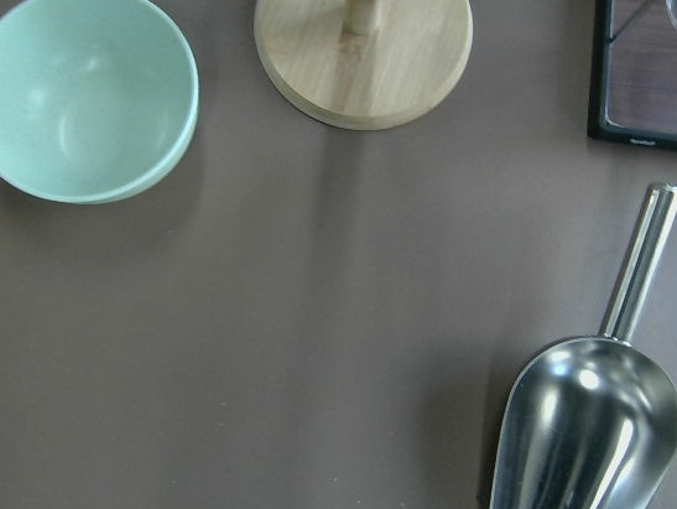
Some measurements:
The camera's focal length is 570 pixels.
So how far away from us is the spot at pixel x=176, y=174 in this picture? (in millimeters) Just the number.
383
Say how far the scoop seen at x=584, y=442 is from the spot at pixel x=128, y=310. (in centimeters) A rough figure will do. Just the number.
29
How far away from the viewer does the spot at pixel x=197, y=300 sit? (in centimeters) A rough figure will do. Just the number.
37
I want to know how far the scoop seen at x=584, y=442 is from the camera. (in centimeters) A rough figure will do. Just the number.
33
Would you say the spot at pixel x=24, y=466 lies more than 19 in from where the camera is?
no
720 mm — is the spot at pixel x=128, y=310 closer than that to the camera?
yes
